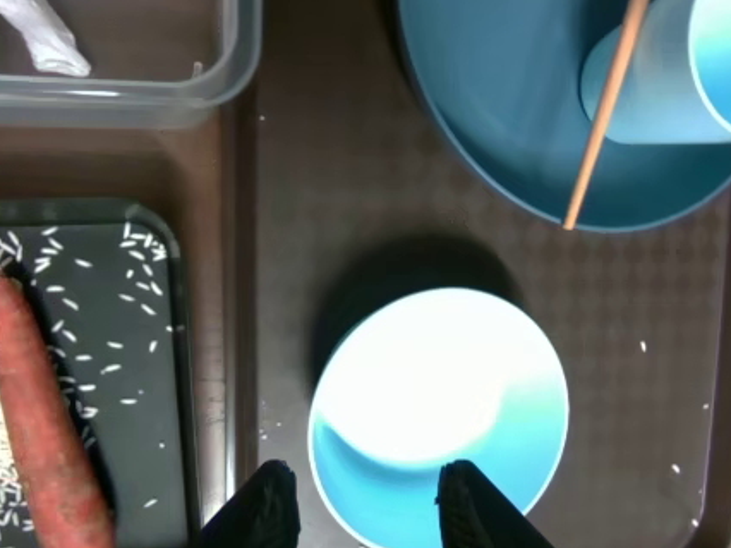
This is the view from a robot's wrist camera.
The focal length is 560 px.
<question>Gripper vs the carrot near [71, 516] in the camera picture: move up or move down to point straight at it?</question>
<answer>Down</answer>
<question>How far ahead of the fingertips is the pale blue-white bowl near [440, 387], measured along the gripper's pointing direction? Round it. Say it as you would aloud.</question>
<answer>Sixteen centimetres</answer>
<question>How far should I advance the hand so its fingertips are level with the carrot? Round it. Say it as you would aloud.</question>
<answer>Nine centimetres</answer>
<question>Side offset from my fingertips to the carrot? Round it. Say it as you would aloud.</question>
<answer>Left twelve centimetres</answer>
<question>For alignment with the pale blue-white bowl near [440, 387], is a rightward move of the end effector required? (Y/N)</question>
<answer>Y</answer>
